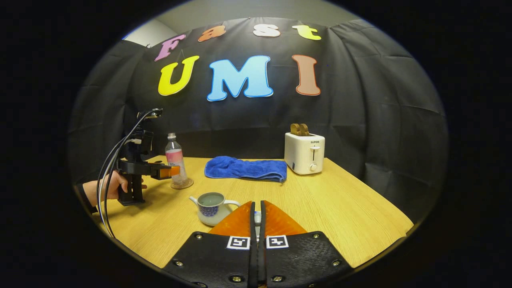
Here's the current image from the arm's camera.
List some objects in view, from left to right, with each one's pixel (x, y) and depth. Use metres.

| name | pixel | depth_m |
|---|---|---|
| yellow letter | [165, 88] | 0.565 |
| clear plastic bottle | [173, 150] | 0.344 |
| white teapot | [213, 207] | 0.195 |
| blue towel | [223, 167] | 0.508 |
| blue letter | [254, 70] | 0.557 |
| white toaster | [303, 155] | 0.428 |
| brown letter | [307, 85] | 0.568 |

